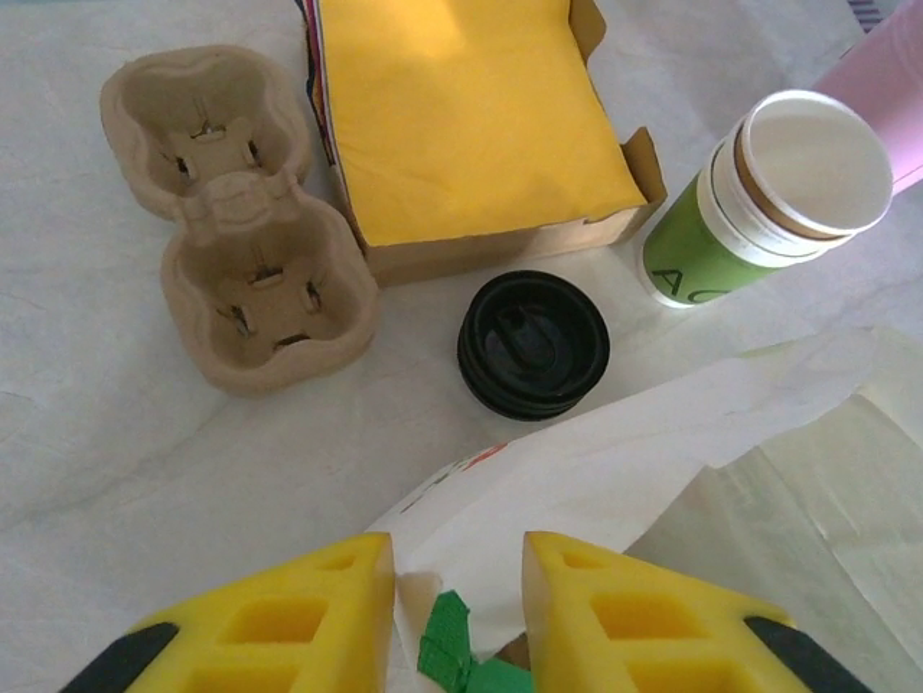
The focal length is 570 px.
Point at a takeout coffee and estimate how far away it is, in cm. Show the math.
Location: (720, 217)
Edges: (722, 140), (794, 265)
Size in the image = sqrt((794 - 722)**2 + (265 - 140)**2) = 144 px
Actual size ~ 8.1 cm
Distance from the camera = focal length * actual size / size in the image = 570 * 8.1 / 144 = 32.1 cm
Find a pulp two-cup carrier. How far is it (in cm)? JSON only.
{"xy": [240, 217], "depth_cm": 31.3}
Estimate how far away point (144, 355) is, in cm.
34.0
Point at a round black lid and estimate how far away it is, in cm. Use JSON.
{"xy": [534, 345], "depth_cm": 35.9}
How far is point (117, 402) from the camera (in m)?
0.329
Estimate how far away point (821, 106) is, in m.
0.308
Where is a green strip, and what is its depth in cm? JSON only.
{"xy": [449, 635], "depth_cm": 9.8}
